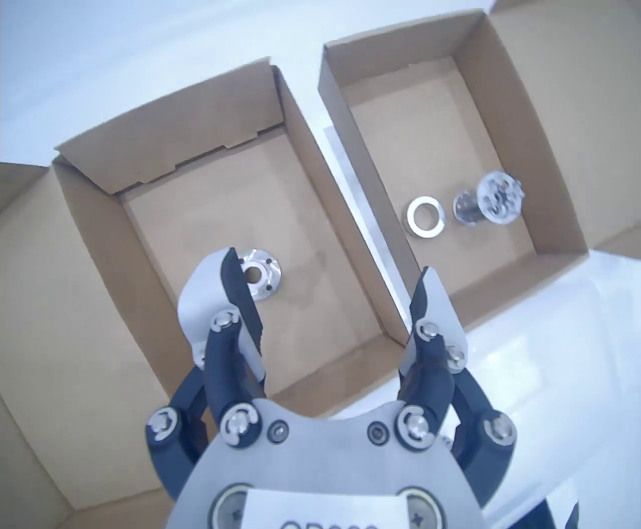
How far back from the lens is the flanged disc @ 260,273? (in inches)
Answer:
10.7in
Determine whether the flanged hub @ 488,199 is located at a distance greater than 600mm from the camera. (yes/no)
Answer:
no
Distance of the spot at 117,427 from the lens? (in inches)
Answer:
8.1in
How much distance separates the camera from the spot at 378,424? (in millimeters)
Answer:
64mm
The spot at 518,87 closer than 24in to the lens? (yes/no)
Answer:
yes
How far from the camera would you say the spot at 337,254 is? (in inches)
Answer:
11.1in
